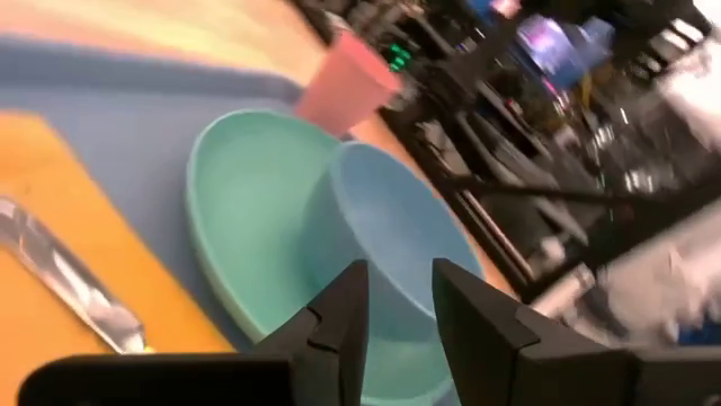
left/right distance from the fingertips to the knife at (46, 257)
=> 14.2 cm to the left
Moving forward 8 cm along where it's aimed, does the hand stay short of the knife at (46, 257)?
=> Nope
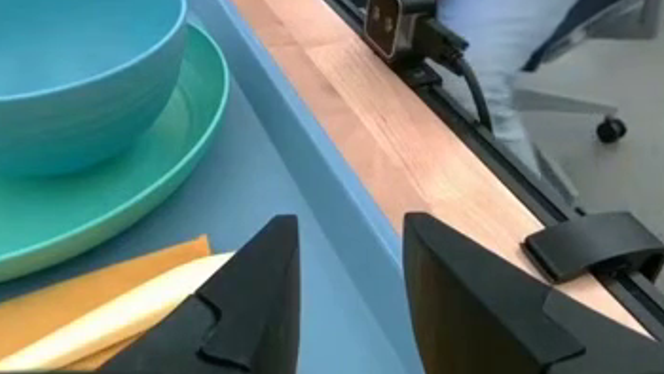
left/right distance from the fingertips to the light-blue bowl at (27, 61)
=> 16.6 cm to the left
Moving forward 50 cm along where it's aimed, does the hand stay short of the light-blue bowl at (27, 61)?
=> Nope
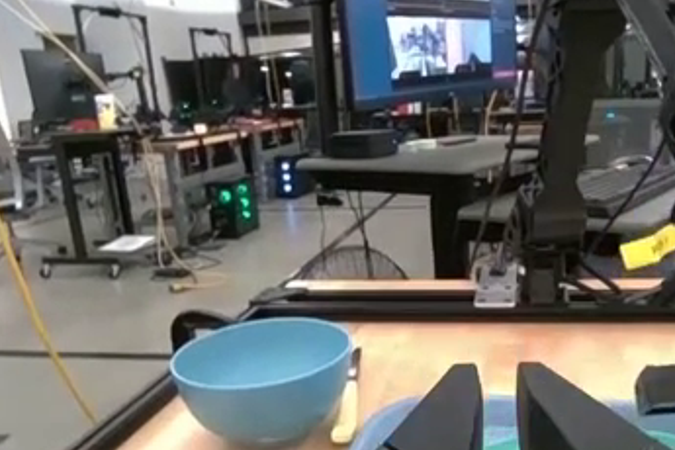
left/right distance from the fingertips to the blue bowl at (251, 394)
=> 14.8 cm to the left
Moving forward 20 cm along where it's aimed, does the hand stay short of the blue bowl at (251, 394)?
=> Yep
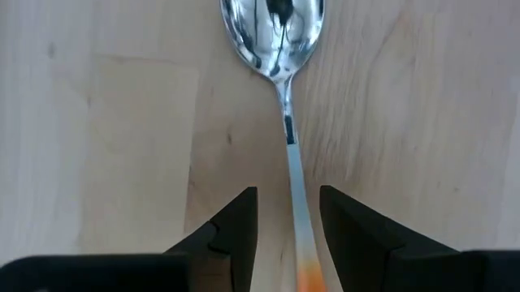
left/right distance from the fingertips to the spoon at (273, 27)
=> 0.6 cm to the left
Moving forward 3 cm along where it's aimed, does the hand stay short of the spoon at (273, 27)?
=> Nope
